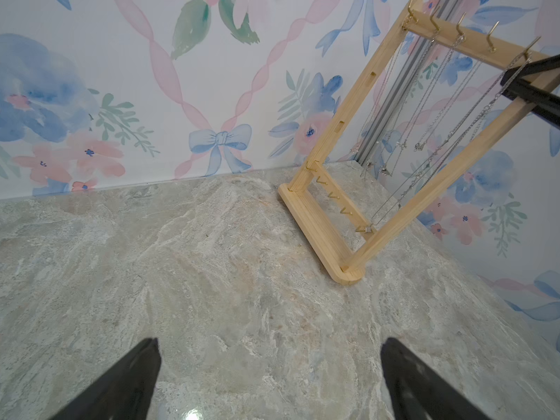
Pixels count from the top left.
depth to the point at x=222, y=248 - 0.407 m
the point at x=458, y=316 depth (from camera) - 0.456 m
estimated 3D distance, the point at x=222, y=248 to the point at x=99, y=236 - 0.190 m
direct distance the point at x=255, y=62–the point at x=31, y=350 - 0.508 m
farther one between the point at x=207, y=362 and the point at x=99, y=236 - the point at x=99, y=236
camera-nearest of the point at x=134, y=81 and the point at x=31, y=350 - the point at x=31, y=350
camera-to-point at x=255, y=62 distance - 0.446 m
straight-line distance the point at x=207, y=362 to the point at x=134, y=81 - 0.402 m
